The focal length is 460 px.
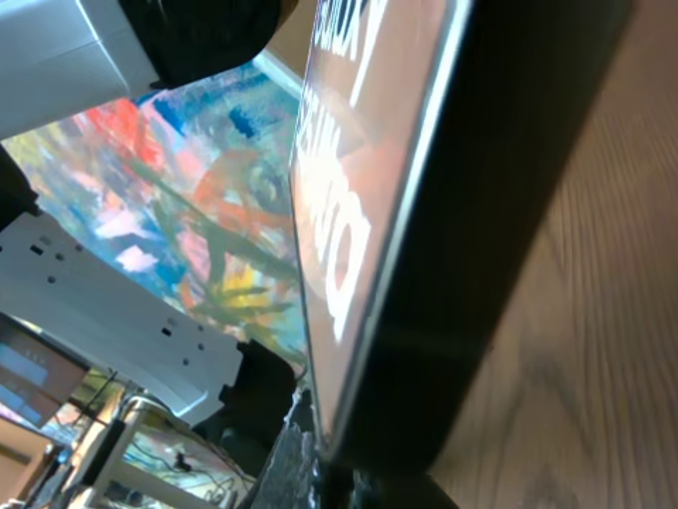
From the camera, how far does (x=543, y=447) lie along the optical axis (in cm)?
30.8

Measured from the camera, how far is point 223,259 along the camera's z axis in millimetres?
1177

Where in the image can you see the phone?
(499,212)

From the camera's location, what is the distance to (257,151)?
0.912m

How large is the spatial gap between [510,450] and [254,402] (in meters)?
0.192

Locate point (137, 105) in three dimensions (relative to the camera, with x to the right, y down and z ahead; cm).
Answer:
(-39.7, -29.4, 88.7)

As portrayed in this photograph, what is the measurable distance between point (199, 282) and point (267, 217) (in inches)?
14.19

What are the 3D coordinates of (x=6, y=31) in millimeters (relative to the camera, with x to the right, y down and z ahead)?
(-138, -92, 184)

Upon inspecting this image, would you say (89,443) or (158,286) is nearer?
(158,286)

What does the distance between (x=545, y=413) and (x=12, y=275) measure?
0.367m

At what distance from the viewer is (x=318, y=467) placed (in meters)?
0.066

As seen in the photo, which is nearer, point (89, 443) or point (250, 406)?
point (250, 406)

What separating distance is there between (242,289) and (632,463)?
108.0 cm

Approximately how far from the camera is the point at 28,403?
6.327ft

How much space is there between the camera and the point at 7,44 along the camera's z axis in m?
0.187

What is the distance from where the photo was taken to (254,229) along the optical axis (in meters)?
1.076

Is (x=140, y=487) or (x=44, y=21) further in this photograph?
(x=140, y=487)

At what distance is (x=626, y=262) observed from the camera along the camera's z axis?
0.340m
